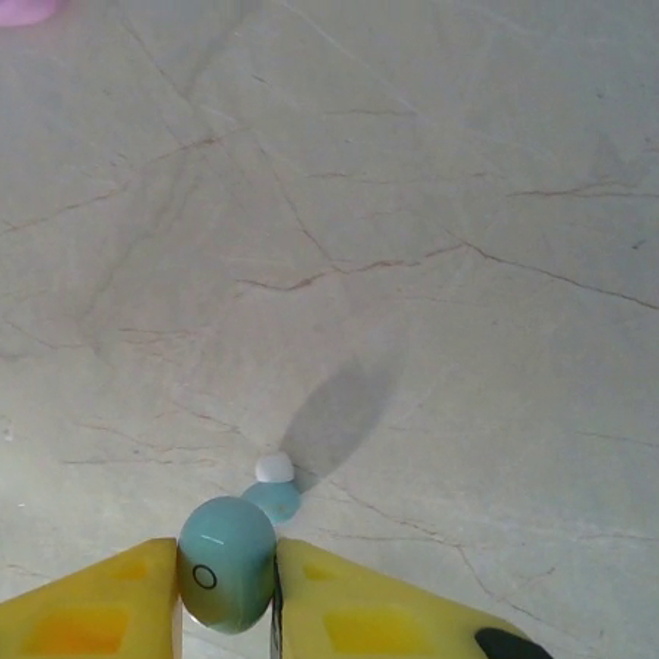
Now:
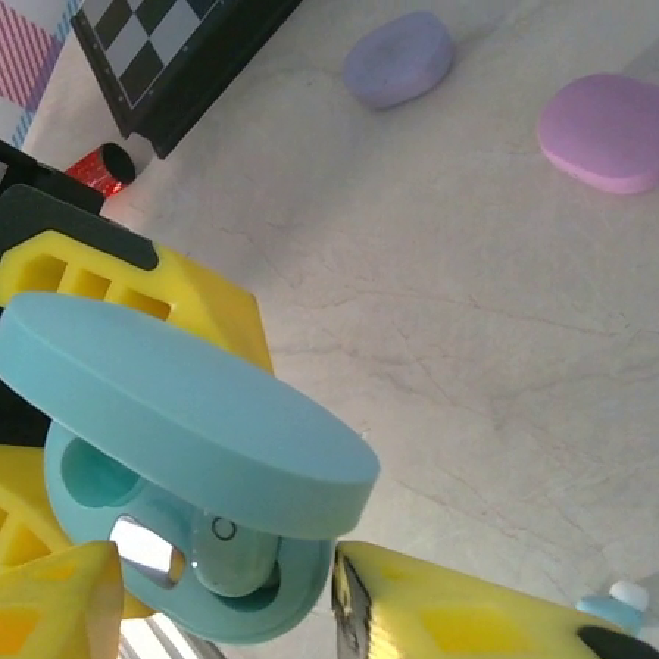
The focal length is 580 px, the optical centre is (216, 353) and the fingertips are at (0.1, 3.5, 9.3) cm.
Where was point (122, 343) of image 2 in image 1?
out of view
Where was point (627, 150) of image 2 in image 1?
out of view
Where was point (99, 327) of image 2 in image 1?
out of view
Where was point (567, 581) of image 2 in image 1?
[232, 482]
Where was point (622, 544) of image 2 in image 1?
[250, 413]
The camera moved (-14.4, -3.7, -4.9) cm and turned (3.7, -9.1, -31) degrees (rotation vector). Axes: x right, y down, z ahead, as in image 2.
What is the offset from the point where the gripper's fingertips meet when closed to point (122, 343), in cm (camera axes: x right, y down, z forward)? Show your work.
In image 1: out of view, so can't triangulate
Estimated depth ≈ 7.9 cm
Right of the camera = (x − centre x) × depth / focal length = (122 − 216) × 7.9 / 580 = -1.3 cm
Down from the camera = (y − centre y) × depth / focal length = (343 − 353) × 7.9 / 580 = -0.1 cm
Offset = (right, down, depth) − fingertips = (-1.3, -0.1, 7.9) − (0.1, 3.5, 9.3) = (-1.4, -3.6, -1.4) cm
Between the fingers? no
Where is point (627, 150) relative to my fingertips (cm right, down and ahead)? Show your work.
In image 1: out of view, so can't triangulate
Estimated depth ≈ 23.8 cm
Right of the camera ≈ 17.1 cm
Down from the camera ≈ -8.4 cm
Offset = (right, down, depth) − fingertips = (17.1, -8.4, 23.8) − (0.1, 3.5, 9.3) = (17.0, -11.9, 14.5) cm
Between the fingers? no
